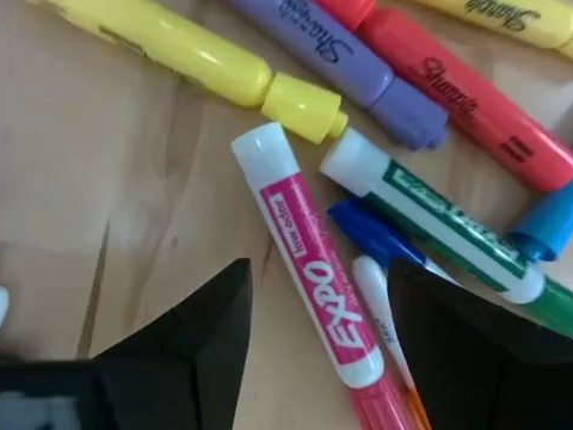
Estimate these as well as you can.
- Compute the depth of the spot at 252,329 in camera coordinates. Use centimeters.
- approximately 13.8 cm
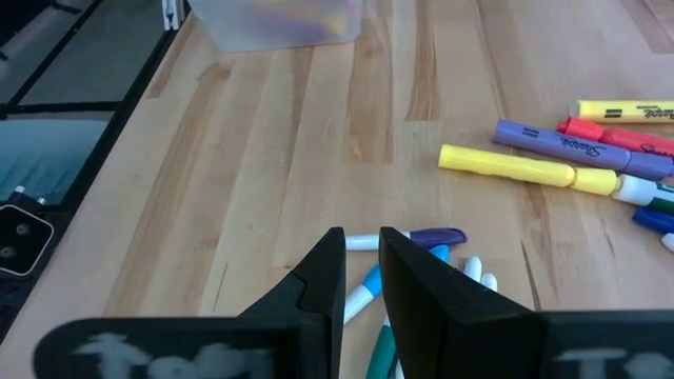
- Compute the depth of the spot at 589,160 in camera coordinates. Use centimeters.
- approximately 25.5 cm
